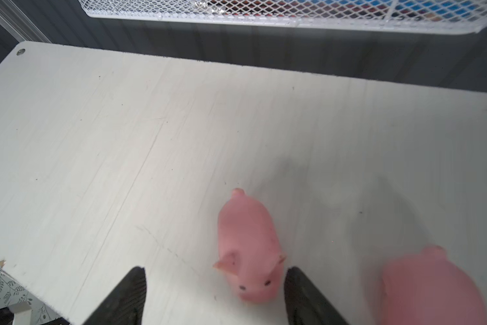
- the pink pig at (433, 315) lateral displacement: 0.078 m to the right.
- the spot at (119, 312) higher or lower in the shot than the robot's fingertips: Lower.
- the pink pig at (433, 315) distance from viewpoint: 0.077 m.
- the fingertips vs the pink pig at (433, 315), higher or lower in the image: Higher.
